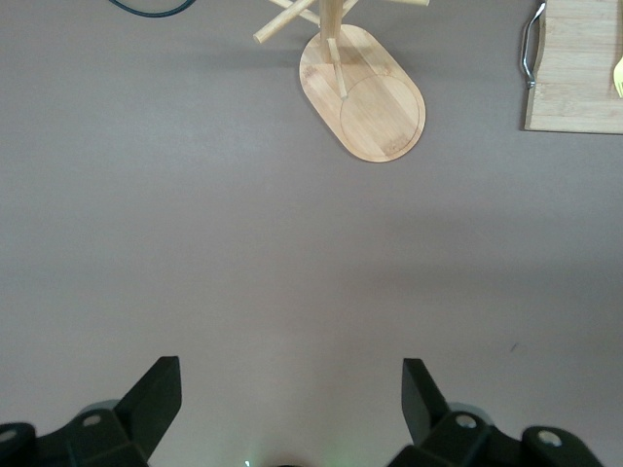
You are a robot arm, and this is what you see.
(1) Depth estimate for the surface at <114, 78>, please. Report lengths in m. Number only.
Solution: 0.574
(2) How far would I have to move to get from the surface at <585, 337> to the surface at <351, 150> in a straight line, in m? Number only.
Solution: 0.507
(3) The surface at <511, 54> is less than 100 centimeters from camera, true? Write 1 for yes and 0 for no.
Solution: 1
